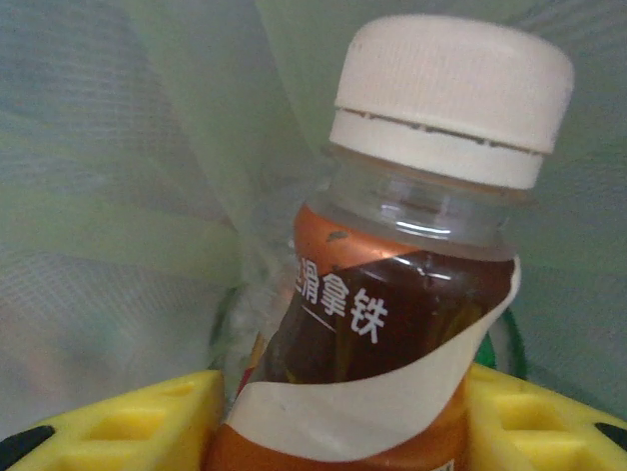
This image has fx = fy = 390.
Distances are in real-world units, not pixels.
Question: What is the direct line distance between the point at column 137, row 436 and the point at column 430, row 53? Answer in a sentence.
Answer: The distance from the point at column 137, row 436 to the point at column 430, row 53 is 8.4 cm.

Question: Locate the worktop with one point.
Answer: I can't find the worktop in this picture.

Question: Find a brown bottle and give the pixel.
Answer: column 395, row 325

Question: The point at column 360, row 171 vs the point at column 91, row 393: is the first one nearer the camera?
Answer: Yes

